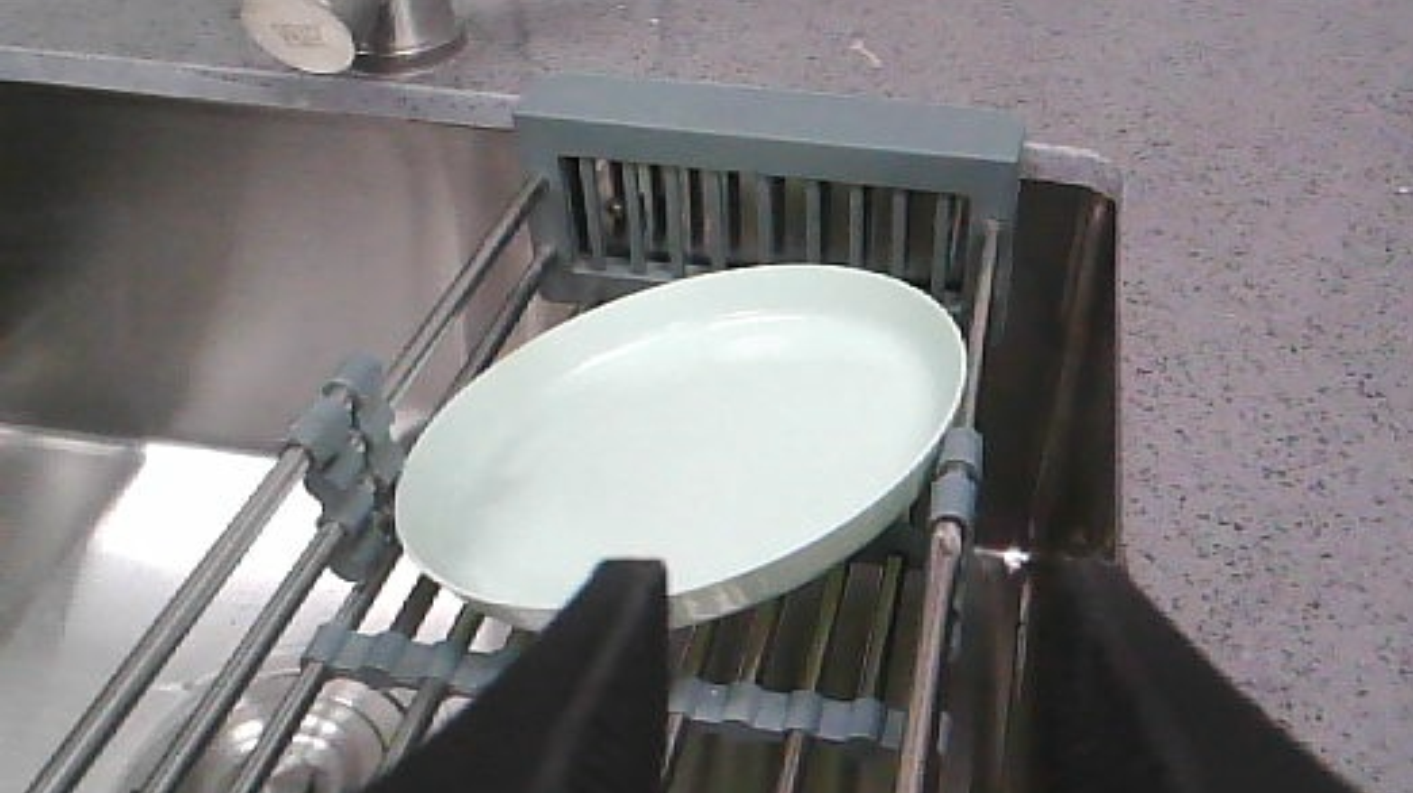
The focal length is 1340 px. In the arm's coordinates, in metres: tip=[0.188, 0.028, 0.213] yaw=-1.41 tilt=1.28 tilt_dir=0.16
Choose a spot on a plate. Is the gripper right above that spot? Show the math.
Plate: pixel (732, 426)
Where the gripper would land: below the picture
Gap right in the picture ≈ -0.041 m
Gap up in the picture ≈ 0.254 m
Picture right, in the arm's axes = (cos(yaw), sin(yaw)) = (cos(-1.41), sin(-1.41)) = (0.160, -0.987)
Picture up, in the arm's axes = (-sin(yaw), cos(yaw)) = (0.987, 0.160)
Move = gap right × picture right + gap up × picture up = -0.041 × (0.160, -0.987) + 0.254 × (0.987, 0.160) = (0.244, 0.081) m
New position = tip + move = (0.188, 0.028) + (0.244, 0.081) = (0.432, 0.109) m
Distance to move = √(0.244² + 0.081²) = 0.257 m
Lined up (within 0.02 m)? 0.257 ≥ 0.02, so no
